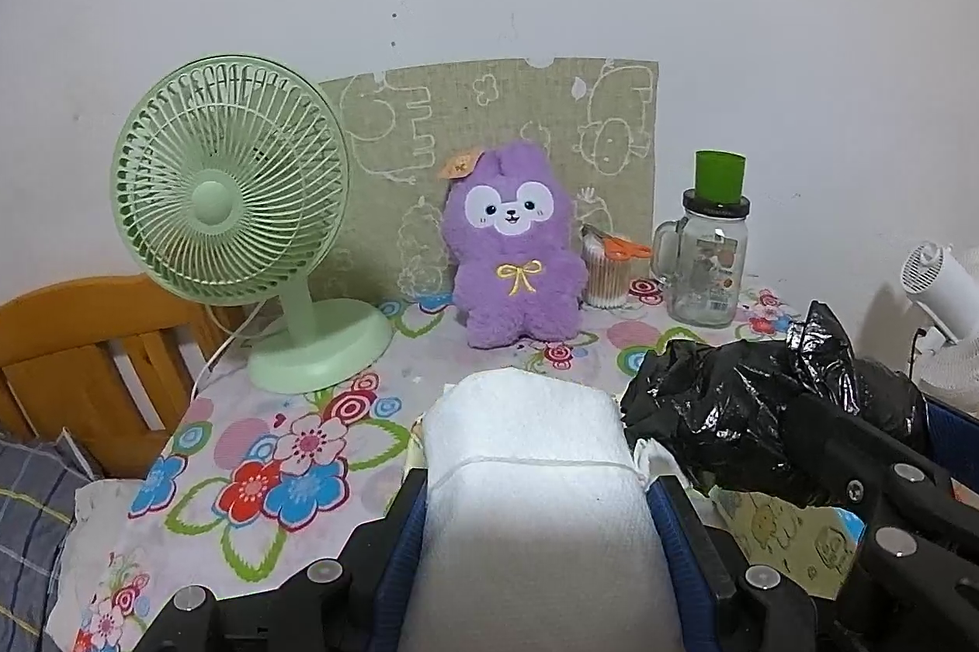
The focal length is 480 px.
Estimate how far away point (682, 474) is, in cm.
12.4
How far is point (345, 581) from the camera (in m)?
0.072
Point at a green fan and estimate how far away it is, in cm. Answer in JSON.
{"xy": [230, 171], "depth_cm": 27.7}
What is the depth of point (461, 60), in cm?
45.2
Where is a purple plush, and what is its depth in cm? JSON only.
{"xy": [519, 282], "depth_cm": 46.0}
